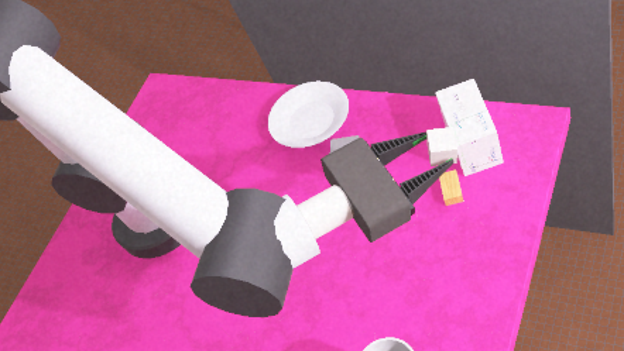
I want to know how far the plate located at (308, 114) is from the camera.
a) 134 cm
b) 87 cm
a
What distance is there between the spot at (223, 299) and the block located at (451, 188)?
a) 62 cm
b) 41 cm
b
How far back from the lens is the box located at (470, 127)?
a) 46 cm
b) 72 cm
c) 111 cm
c
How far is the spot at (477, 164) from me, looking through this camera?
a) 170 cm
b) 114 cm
b
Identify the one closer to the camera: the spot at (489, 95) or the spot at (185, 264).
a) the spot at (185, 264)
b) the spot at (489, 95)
a
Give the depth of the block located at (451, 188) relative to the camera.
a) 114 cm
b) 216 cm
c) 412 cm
a
